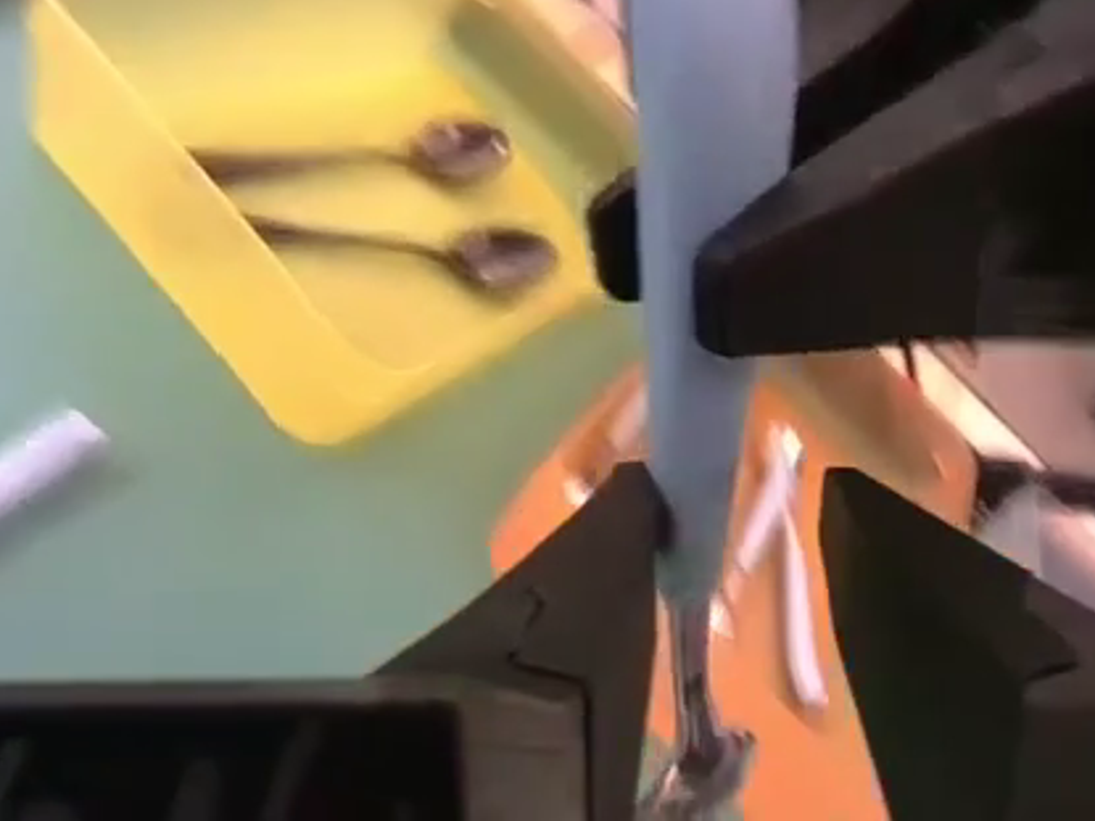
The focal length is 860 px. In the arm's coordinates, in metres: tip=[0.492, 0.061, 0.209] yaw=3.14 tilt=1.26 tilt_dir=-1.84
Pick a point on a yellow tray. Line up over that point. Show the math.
Yellow tray: pixel (133, 109)
Going straight down, the gripper lands: below the image
Offset right in the image ≈ -0.118 m
Offset up in the image ≈ 0.188 m
Image right, in the arm's axes = (cos(yaw), sin(yaw)) = (cos(3.14), sin(3.14)) = (-1.000, 0.002)
Image up, in the arm's axes = (-sin(yaw), cos(yaw)) = (-0.002, -1.000)
Move = offset right × image right + offset up × image up = -0.118 × (-1.000, 0.002) + 0.188 × (-0.002, -1.000) = (0.118, -0.188) m
Goal = tip + move = (0.492, 0.061) + (0.118, -0.188) = (0.610, -0.127) m
Length of the move = √(0.118² + (-0.188)²) = 0.222 m
Already lined up (within 0.02 m)? 0.222 ≥ 0.02, so no
